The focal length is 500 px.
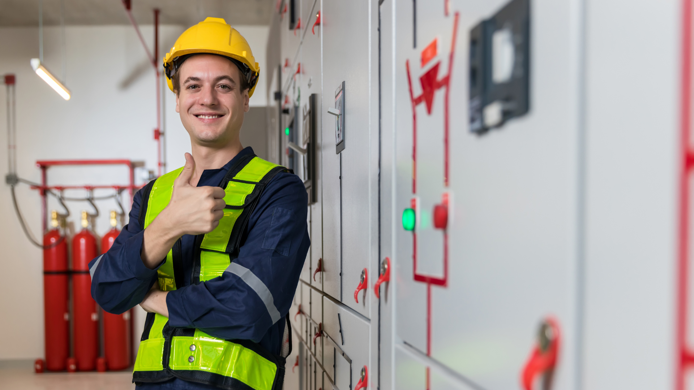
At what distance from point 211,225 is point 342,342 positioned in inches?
28.9

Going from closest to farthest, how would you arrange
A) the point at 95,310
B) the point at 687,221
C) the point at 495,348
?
the point at 687,221 < the point at 495,348 < the point at 95,310

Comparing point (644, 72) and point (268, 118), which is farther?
point (268, 118)

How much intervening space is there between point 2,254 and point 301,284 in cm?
432

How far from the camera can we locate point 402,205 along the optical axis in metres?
1.07

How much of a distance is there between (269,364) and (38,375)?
16.2ft

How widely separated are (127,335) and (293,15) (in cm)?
381

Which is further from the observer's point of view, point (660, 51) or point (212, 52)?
point (212, 52)

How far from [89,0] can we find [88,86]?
1049mm

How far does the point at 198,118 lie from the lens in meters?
1.47

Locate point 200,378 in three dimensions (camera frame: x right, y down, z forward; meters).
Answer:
(-0.37, 0.46, 1.25)

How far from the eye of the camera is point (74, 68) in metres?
5.68

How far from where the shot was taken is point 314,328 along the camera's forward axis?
94.2 inches

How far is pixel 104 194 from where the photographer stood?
18.2 ft

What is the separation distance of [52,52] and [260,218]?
560 cm

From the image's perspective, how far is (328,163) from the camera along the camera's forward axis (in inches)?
79.0

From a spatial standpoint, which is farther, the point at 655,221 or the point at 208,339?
the point at 208,339

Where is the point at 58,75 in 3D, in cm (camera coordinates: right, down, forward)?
(-326, -136, 568)

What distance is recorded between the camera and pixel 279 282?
1233mm

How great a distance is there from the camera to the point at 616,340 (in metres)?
0.47

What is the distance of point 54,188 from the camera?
5.47 metres

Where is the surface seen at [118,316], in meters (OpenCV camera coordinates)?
(-2.30, 1.23, 5.06)

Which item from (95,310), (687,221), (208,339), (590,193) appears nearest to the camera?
(687,221)
